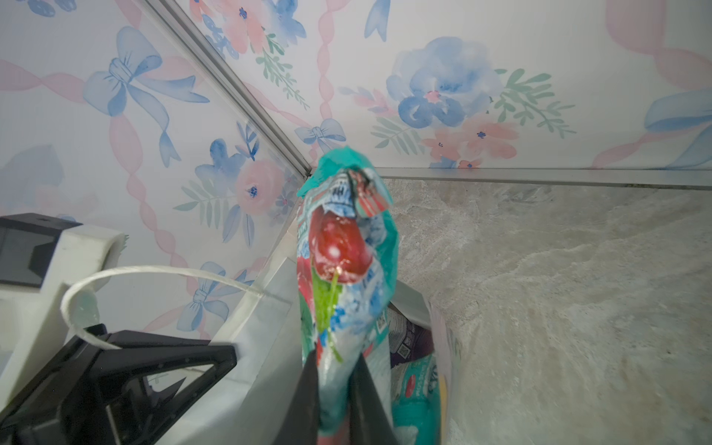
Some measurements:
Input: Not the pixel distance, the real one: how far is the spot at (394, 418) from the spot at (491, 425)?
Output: 16.2 centimetres
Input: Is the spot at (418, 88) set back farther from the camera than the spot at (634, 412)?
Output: yes
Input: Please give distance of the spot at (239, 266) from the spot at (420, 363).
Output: 50.3 centimetres
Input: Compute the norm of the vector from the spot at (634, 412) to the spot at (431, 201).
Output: 31.8 centimetres
